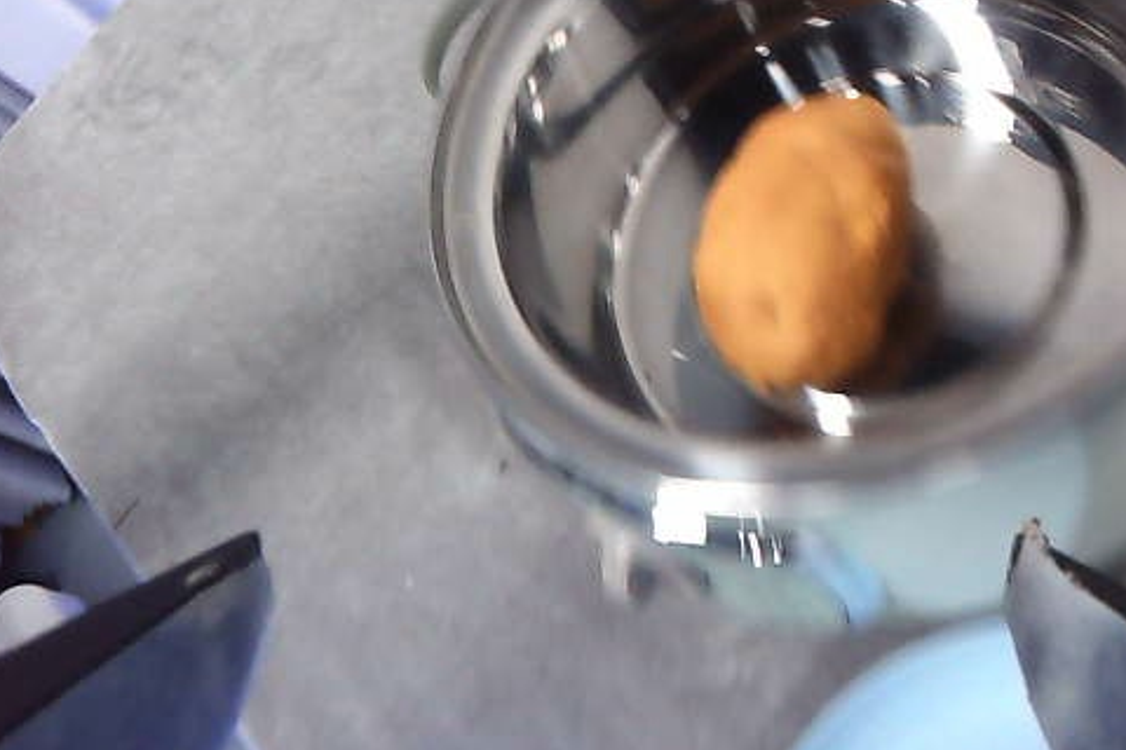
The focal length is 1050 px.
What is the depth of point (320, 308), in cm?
51.7
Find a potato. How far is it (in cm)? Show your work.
Position in the image: (805, 242)
Edges: (804, 101), (804, 387)
Size in the image = 387 - 101 = 286 px
Actual size ≈ 8.8 cm
Depth = focal length × actual size / size in the image = 1050 × 8.8 / 286 = 32.3 cm
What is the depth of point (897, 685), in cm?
32.4
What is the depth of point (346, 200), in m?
0.54
